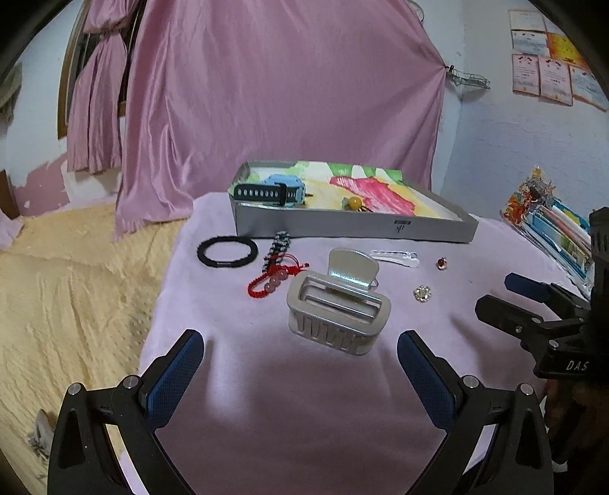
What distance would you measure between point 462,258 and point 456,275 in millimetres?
55

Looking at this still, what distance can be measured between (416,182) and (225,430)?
4.607ft

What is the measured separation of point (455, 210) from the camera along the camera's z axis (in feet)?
1.095

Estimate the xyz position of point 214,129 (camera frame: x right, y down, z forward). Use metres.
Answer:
(-0.357, -0.558, 0.796)

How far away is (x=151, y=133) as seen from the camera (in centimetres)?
68.8

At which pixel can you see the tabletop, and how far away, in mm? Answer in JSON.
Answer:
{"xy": [289, 411], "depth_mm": 101}

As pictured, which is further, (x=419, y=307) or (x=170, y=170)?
(x=170, y=170)

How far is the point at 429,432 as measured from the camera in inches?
3.55

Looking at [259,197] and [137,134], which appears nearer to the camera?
[259,197]

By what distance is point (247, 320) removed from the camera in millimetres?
148

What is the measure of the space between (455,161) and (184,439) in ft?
5.572

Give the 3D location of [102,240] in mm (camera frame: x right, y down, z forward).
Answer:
(-830, -105, 716)

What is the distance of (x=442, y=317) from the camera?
0.169m

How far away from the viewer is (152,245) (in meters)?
0.615

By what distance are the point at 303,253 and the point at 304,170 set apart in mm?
268

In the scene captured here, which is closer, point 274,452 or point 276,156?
point 274,452

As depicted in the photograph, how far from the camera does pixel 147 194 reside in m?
0.737

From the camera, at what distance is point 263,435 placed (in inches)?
3.51
